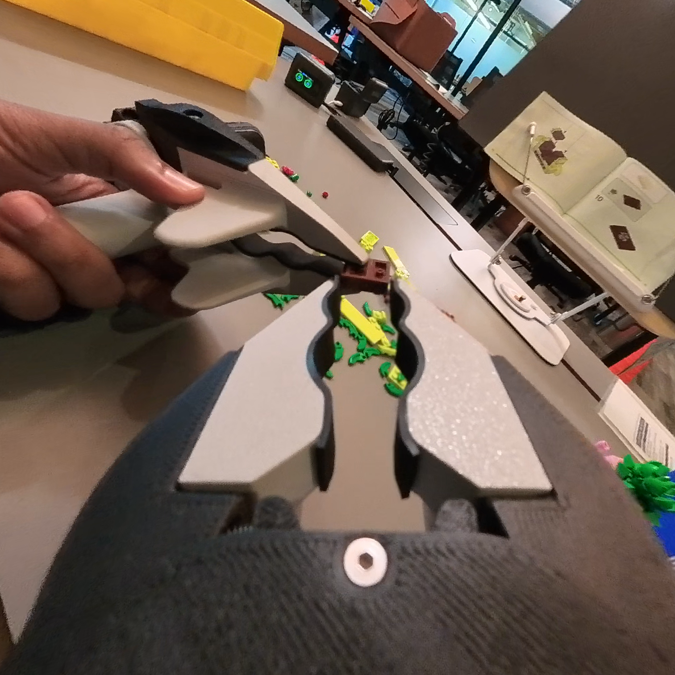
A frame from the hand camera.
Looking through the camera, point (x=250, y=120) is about 0.46 meters away.
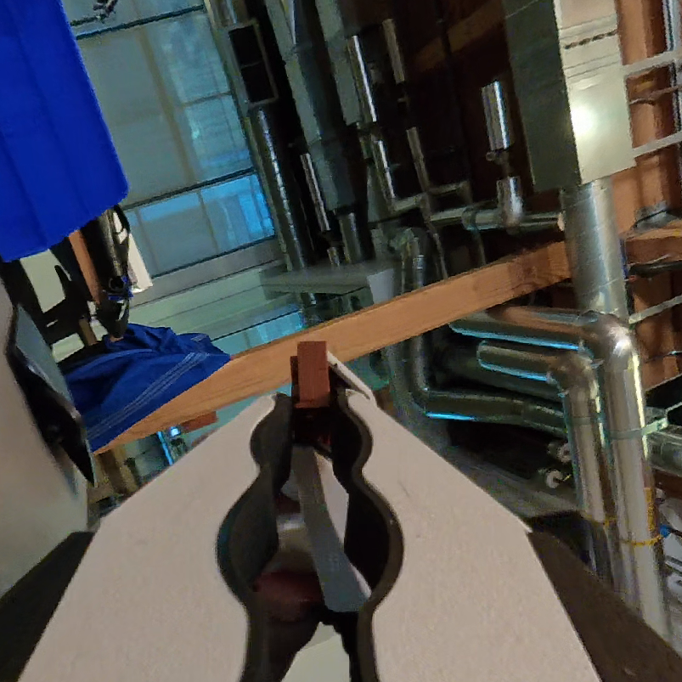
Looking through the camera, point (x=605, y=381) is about 2.76 meters away.
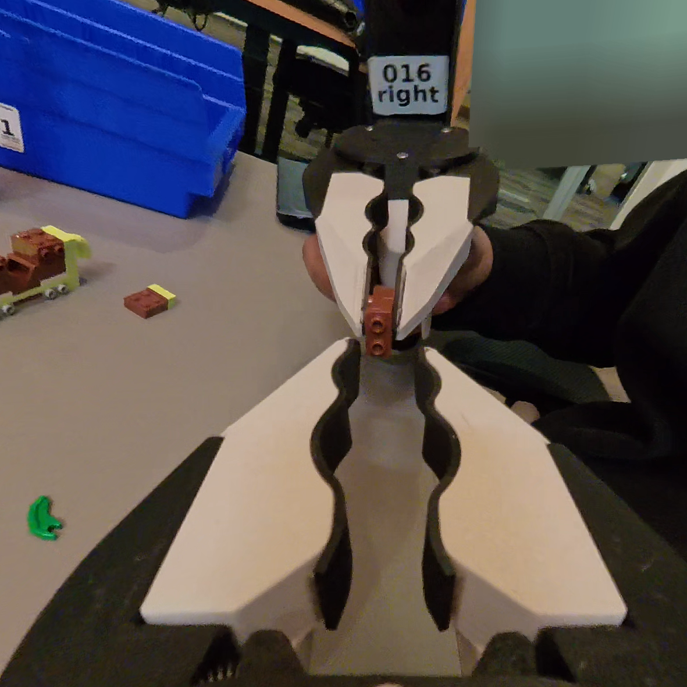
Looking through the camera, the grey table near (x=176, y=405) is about 0.25 meters away.
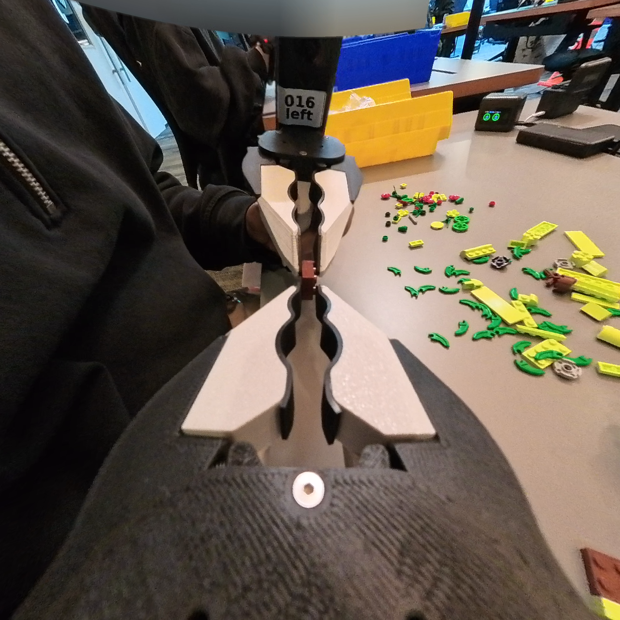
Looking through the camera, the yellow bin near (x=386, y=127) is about 0.48 meters away.
